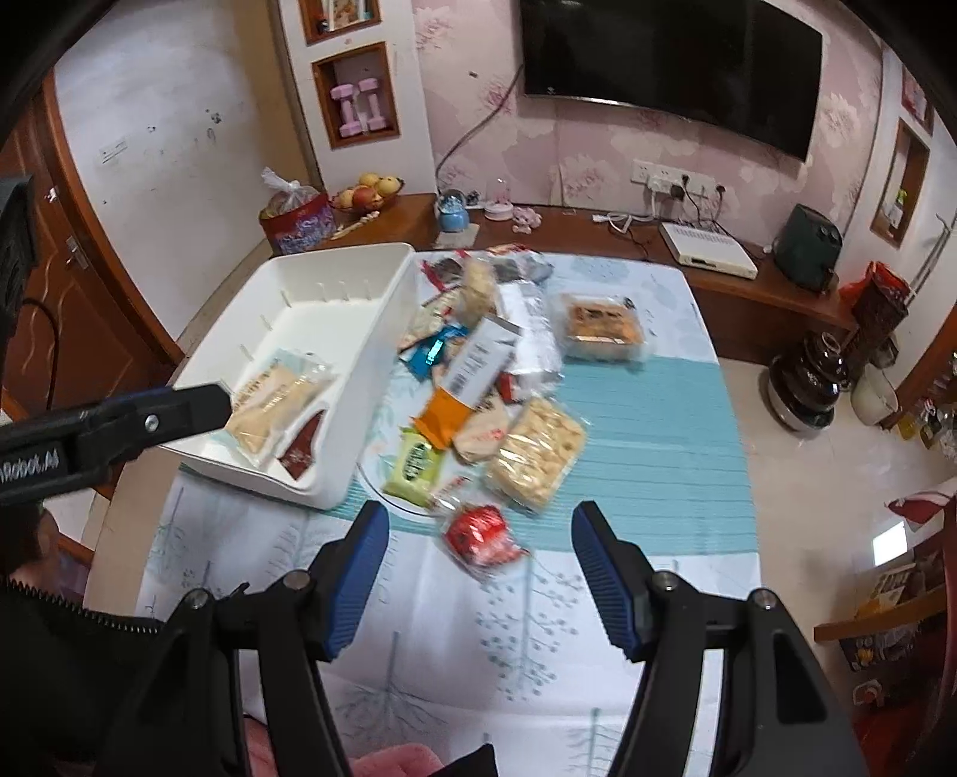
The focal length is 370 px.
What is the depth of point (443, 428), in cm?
31.9
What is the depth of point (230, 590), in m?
0.266
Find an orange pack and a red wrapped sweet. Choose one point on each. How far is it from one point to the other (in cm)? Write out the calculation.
Orange pack: pixel (445, 418), depth ~ 32.0 cm
Red wrapped sweet: pixel (481, 528), depth ~ 26.6 cm
Difference in the image plane ~ 8.8 cm
Depth difference = 32.0 - 26.6 = 5.4 cm
Total distance = sqrt(difference in the image plane**2 + depth difference**2) = sqrt(8.8**2 + 5.4**2) = 10.3 cm
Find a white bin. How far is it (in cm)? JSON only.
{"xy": [383, 334], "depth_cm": 35.6}
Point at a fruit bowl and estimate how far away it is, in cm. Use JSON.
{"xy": [365, 191], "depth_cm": 98.2}
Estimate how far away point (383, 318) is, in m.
0.350
